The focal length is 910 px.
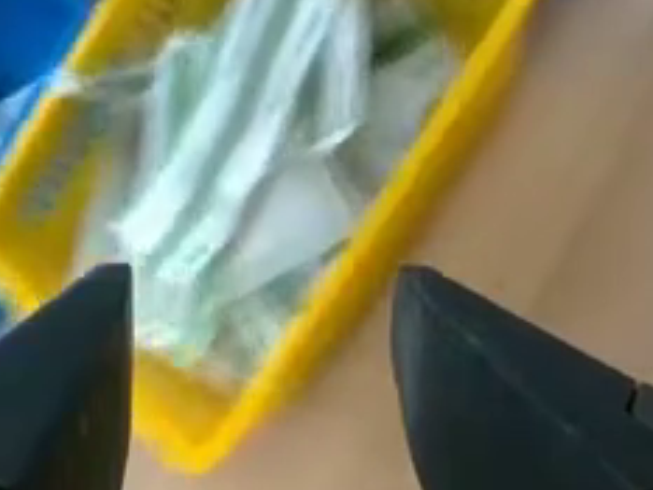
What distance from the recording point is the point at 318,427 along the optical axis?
28.2 centimetres

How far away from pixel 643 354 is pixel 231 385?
0.355 ft

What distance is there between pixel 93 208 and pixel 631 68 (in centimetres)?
15.7

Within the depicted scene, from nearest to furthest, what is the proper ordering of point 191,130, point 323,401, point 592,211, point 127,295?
point 127,295 < point 191,130 < point 592,211 < point 323,401

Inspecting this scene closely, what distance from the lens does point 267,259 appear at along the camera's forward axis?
0.24m

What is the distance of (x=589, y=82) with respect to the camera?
267mm

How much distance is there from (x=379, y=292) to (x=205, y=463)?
7.9cm

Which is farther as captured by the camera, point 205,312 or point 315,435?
point 315,435

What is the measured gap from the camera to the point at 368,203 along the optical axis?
238 mm

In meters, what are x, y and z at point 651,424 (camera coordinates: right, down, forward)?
(0.024, 0.013, 0.073)

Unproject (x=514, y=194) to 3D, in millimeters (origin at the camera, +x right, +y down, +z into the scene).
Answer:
(52, -15, 270)

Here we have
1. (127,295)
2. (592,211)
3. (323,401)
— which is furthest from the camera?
(323,401)

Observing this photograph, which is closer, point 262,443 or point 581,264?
point 581,264

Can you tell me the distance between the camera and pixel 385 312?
280 mm

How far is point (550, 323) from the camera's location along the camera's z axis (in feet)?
0.86

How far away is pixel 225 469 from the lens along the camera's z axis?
29.1 cm

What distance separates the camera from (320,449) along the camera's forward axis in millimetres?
280

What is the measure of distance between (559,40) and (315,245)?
9.9 centimetres

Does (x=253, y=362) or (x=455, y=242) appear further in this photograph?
(x=455, y=242)

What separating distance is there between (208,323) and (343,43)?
8.3cm

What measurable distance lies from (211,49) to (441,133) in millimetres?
66

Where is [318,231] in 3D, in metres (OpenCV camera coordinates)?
(-0.003, -0.004, 0.232)

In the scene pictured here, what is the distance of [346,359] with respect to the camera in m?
0.28
